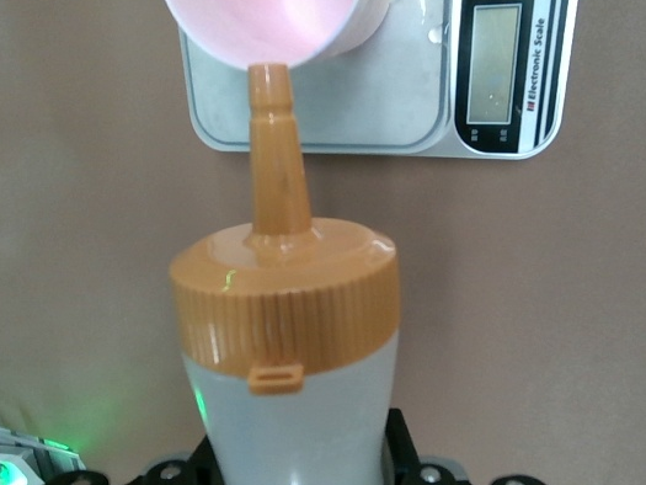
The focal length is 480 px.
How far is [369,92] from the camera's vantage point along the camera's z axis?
23.9cm

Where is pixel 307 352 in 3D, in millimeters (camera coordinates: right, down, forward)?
(-3, 19, 82)

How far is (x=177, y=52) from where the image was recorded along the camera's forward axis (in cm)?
30.9

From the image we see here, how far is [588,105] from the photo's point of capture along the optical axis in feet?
0.779

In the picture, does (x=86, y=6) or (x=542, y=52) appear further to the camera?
(x=86, y=6)

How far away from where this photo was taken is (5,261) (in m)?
0.432

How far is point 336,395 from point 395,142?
0.178 metres

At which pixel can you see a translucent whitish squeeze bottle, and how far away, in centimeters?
(295, 454), 9.2 centimeters

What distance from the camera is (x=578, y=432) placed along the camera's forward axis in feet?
0.970

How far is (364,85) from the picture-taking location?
239 mm

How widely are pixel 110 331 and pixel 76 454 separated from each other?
181mm

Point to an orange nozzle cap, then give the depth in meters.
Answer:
(281, 294), 0.078 meters

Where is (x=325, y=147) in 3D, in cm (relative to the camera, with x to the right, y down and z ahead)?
(0.2, -5.1, 25.8)

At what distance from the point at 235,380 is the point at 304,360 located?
0.013m

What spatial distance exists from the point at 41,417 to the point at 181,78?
0.395 meters

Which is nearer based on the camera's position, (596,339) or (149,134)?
(596,339)

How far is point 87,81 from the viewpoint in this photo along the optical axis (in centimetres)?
33.9

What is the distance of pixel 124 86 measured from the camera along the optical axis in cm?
33.0

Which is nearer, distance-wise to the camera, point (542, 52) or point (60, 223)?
point (542, 52)
